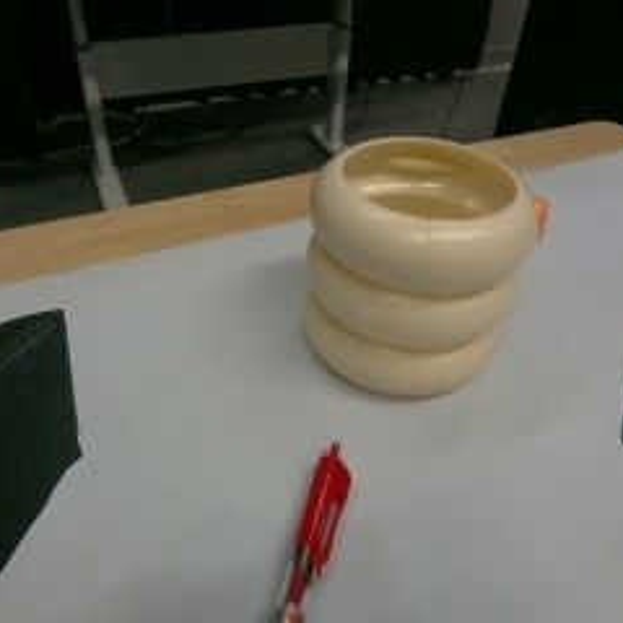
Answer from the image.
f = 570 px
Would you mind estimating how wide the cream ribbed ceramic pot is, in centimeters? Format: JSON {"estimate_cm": 9.4}
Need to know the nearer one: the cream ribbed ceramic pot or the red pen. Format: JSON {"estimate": "red pen"}
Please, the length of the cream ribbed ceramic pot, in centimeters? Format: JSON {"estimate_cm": 13.1}
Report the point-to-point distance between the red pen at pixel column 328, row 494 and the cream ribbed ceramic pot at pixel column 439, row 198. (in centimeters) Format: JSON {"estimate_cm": 16.1}
